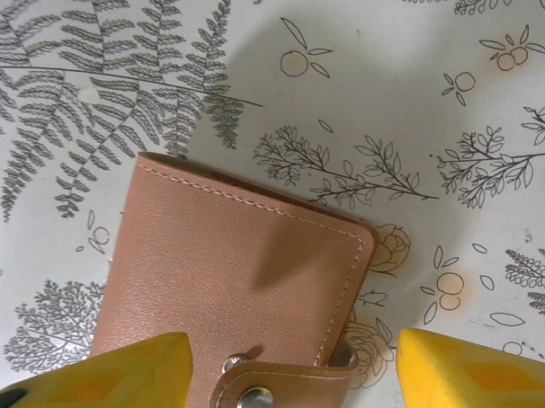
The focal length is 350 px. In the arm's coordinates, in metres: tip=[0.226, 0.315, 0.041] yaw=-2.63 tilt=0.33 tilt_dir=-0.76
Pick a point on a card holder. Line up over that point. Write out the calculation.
Card holder: at (227, 261)
Going straight down, the gripper lands at: (297, 333)
Gap right in the picture: about -0.019 m
Gap up in the picture: about 0.022 m
Picture right, in the arm's axes = (cos(yaw), sin(yaw)) = (cos(-2.63), sin(-2.63)) = (-0.872, -0.490)
Picture up, in the arm's axes = (-sin(yaw), cos(yaw)) = (0.490, -0.872)
Move = gap right * picture right + gap up * picture up = -0.019 * (-0.872, -0.490) + 0.022 * (0.490, -0.872) = (0.027, -0.010) m
Goal = tip + move = (0.226, 0.315) + (0.027, -0.010) = (0.253, 0.305) m
Length of the move = sqrt(0.027^2 + (-0.010)^2) = 0.029 m
Lined up before the move (within 0.02 m)? 0.029 >= 0.02, so no
